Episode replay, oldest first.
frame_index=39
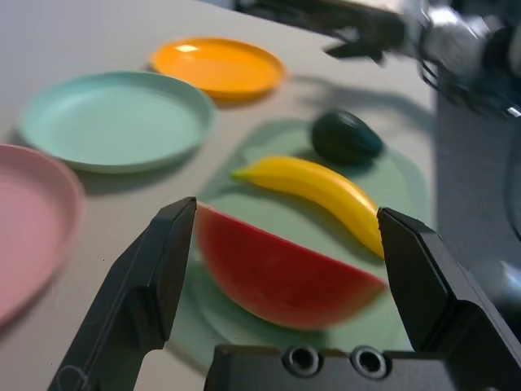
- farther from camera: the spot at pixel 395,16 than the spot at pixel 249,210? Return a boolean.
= true
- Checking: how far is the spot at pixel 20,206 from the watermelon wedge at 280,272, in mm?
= 235
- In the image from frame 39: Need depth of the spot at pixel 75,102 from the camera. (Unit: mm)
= 378
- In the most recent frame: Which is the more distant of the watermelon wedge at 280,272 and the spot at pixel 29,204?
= spot at pixel 29,204
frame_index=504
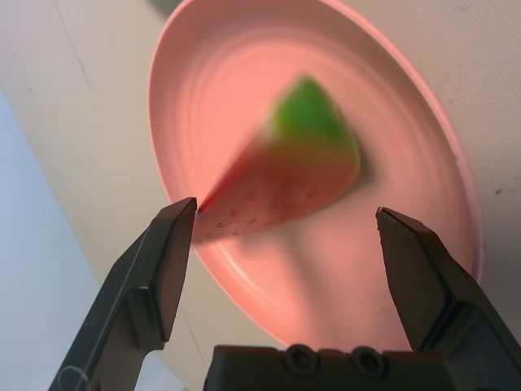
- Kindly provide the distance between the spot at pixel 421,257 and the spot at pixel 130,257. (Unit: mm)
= 81
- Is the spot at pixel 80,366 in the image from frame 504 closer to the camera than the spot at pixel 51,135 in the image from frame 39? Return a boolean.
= true
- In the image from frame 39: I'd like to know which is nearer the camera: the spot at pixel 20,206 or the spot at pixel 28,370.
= spot at pixel 28,370
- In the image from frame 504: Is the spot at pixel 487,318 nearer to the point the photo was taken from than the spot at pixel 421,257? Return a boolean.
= true
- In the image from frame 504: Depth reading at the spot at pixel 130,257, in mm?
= 86
